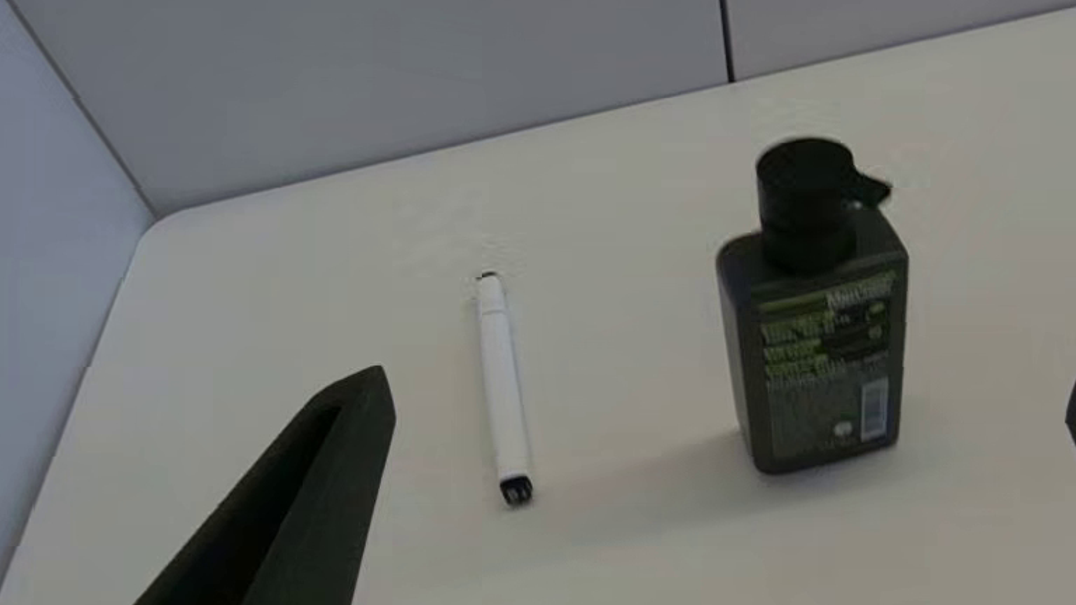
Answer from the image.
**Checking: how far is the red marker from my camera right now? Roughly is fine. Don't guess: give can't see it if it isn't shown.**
can't see it

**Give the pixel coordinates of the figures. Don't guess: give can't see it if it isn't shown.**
can't see it

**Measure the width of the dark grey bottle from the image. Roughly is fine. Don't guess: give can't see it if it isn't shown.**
about 7cm

